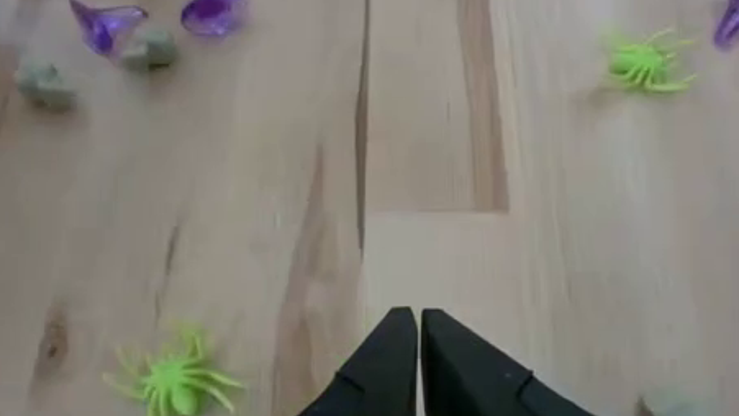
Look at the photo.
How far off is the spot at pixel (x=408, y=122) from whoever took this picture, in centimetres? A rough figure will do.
17 cm
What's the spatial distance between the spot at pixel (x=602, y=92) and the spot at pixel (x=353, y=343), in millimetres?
117 mm
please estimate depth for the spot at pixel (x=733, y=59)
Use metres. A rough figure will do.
0.19 m
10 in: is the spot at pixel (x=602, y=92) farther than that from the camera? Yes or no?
No
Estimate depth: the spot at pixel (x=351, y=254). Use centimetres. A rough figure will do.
15 cm
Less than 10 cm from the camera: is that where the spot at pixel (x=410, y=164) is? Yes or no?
No
